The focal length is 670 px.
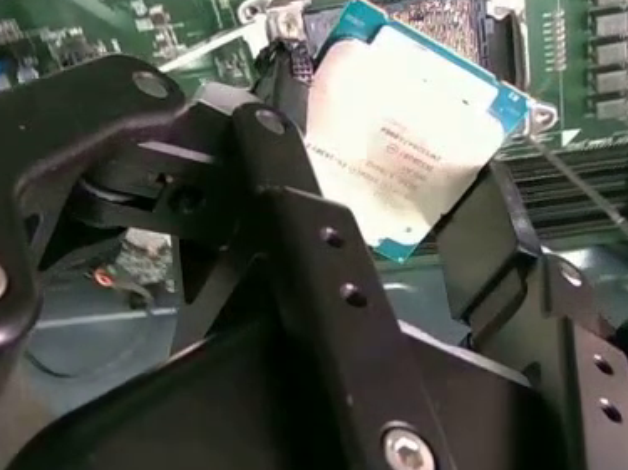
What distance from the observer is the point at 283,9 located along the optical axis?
0.214 metres

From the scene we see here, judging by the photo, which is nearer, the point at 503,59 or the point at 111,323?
the point at 503,59

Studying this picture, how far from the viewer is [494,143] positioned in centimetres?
14.7

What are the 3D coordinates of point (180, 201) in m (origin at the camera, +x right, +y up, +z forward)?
(-0.022, 0.006, 0.111)

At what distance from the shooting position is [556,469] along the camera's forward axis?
79 millimetres

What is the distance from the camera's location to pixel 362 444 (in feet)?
0.208

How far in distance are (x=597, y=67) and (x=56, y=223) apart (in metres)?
0.190

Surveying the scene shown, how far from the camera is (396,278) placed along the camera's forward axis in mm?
281

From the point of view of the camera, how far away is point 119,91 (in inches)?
3.96

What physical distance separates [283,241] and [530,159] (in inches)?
7.22

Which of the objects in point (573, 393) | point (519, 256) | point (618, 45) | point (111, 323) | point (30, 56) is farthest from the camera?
point (111, 323)

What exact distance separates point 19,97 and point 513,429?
7.8cm

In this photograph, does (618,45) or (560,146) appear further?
(560,146)

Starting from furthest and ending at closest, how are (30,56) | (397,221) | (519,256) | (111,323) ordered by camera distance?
(111,323), (30,56), (397,221), (519,256)

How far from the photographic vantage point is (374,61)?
0.448ft

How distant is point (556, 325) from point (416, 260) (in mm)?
171

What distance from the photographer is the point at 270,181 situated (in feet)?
0.320

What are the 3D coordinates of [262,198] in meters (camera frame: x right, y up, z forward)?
(-0.007, 0.005, 0.095)

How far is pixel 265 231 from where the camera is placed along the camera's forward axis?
92mm

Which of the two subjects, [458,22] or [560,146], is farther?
[560,146]

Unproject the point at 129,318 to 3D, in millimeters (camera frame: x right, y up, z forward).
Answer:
(-82, -37, 302)

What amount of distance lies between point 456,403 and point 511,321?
3.9 cm
